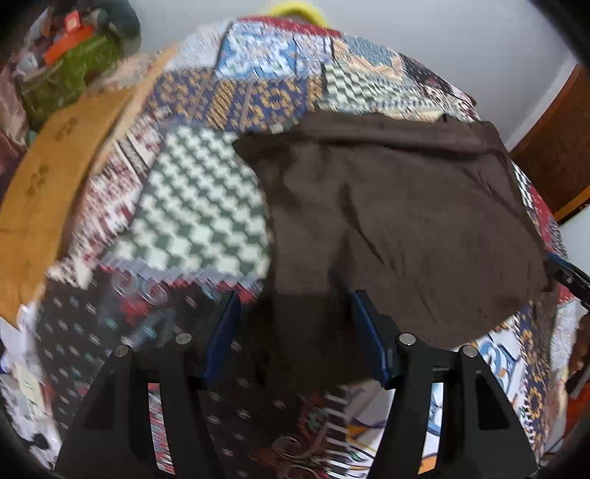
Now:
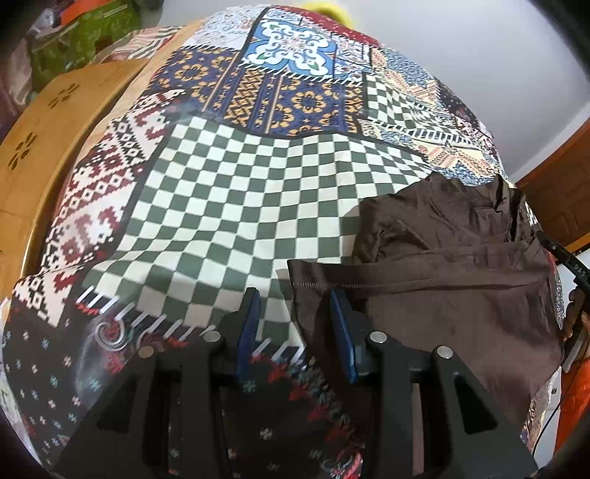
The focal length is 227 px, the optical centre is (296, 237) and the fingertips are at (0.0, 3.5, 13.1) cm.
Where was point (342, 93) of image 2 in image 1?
[304, 85]
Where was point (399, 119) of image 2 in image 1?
[359, 97]
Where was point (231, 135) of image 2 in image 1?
[213, 137]
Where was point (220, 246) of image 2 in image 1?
[209, 218]
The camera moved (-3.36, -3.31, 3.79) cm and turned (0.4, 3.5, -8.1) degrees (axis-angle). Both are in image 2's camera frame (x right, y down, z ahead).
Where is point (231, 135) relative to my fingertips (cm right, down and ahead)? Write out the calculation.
Match in image 1: (213, 137)
Lens distortion: too large to triangulate
Depth ≈ 20.1 cm
Right of the camera ≈ -6.4 cm
Down from the camera ≈ -10.0 cm
From the fingertips = (right, down, depth) − fingertips = (-6.4, -10.0, 20.1) − (0.0, 3.5, 13.1) = (-6.4, -13.5, 7.0) cm
Would closing now pinch that exact spot? no
